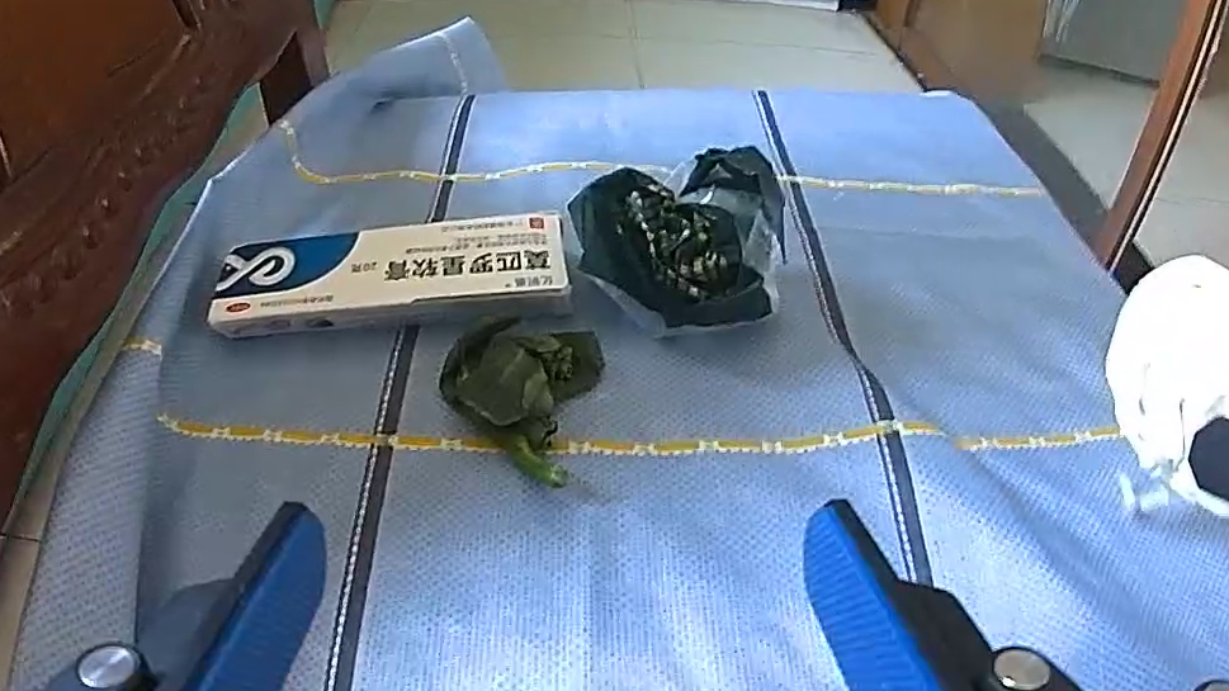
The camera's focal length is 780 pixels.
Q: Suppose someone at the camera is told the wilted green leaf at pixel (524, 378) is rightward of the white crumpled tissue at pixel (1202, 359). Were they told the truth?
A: no
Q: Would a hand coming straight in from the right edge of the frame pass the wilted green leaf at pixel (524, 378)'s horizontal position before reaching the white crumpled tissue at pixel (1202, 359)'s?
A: no
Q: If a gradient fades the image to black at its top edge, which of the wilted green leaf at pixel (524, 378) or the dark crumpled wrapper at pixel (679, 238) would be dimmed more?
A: the dark crumpled wrapper
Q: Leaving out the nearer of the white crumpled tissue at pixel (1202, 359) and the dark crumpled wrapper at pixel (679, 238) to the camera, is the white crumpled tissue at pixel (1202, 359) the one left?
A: no
